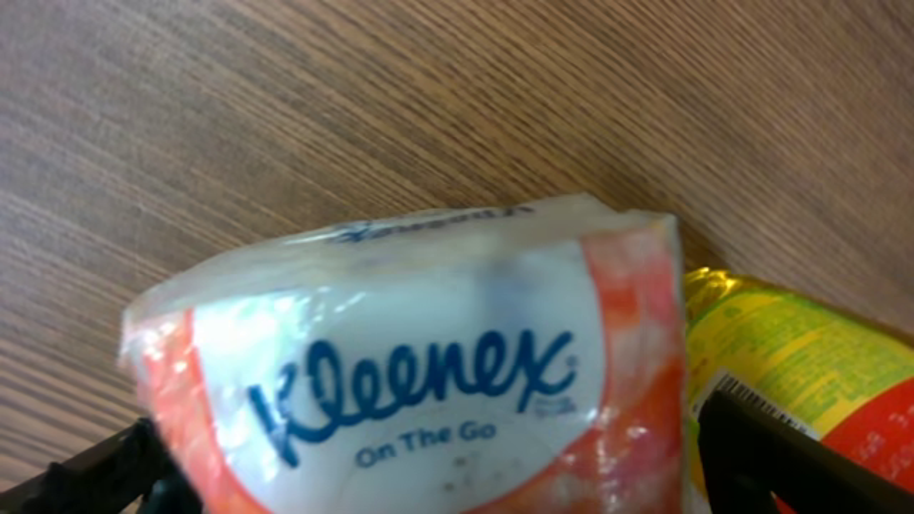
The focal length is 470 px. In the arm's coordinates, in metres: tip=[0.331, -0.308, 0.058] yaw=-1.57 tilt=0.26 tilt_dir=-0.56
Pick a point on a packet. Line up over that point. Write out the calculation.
Packet: pixel (420, 363)
Where the gripper would land: (428, 309)
Gap right in the image ≈ -0.008 m
Gap up in the image ≈ 0.027 m (measured parallel to the ground, though from here the point appears below the landing spot)
Image right, in the arm's axes = (cos(yaw), sin(yaw)) = (cos(-1.57), sin(-1.57)) = (0.001, -1.000)
Image up, in the arm's axes = (-sin(yaw), cos(yaw)) = (1.000, 0.001)
Move = gap right * image right + gap up * image up = -0.008 * (0.001, -1.000) + 0.027 * (1.000, 0.001) = (0.027, 0.008) m
Target = tip + move = (0.331, -0.308) + (0.027, 0.008) = (0.358, -0.300) m
Distance to move = sqrt(0.027^2 + 0.008^2) = 0.028 m
Lined up to begin with (within 0.02 m)? 0.028 >= 0.02, so no
